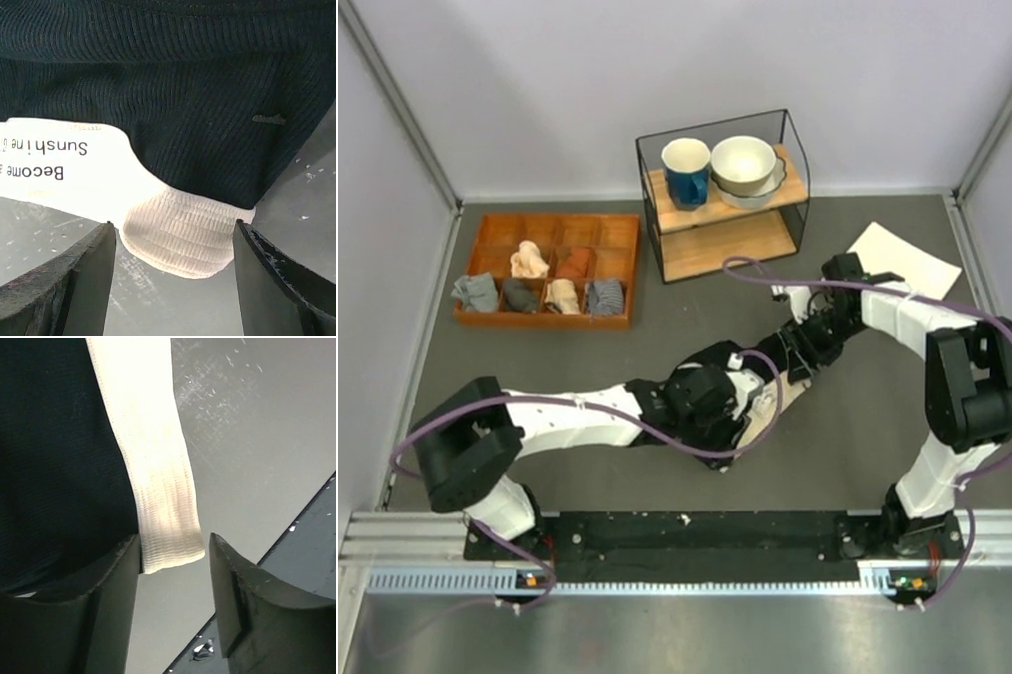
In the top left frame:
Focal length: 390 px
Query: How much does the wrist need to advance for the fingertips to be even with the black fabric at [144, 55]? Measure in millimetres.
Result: 34mm
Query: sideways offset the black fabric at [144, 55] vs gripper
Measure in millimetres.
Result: left: 9mm
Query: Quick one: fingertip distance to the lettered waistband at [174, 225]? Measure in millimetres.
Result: 4mm
